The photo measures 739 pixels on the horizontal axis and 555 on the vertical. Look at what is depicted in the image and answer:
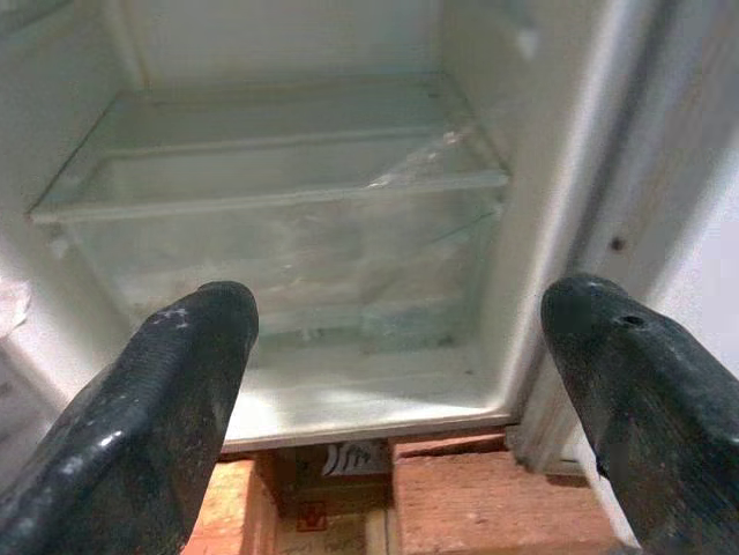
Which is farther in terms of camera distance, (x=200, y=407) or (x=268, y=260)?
(x=268, y=260)

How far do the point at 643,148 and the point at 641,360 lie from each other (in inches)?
8.37

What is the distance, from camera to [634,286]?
279 millimetres

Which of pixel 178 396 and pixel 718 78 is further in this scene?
pixel 718 78

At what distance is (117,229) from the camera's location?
0.380m

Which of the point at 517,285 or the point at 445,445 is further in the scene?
the point at 445,445

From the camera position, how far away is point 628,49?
22.8 cm

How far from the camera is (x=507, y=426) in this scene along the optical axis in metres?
0.489

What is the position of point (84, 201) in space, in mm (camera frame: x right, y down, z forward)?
(-226, -59, 365)

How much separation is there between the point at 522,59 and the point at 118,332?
0.439 m

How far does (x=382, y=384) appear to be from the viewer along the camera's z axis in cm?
50.5

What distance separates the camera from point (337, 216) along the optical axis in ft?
1.295

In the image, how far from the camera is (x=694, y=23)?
0.198 metres

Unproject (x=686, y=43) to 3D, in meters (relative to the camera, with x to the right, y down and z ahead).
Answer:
(0.138, -0.102, 0.204)

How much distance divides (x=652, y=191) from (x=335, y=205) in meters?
0.230

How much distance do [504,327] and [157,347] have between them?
0.403m

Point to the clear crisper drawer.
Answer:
(278,248)

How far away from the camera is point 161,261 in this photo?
40.9cm
